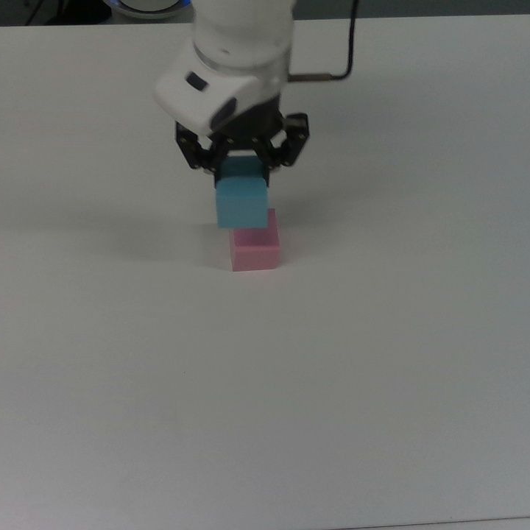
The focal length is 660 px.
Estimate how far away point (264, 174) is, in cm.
74.3
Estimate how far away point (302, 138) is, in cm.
68.0
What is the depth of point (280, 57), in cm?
55.4
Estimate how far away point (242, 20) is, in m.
0.503
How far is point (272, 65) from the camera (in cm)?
55.4
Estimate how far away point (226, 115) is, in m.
0.572
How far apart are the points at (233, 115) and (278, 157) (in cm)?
11.9
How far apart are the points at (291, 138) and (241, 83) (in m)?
0.143
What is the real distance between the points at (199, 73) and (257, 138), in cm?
11.0
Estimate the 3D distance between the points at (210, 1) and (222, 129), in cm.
15.6
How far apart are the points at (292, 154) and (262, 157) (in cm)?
3.3
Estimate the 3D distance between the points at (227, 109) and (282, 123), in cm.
12.1
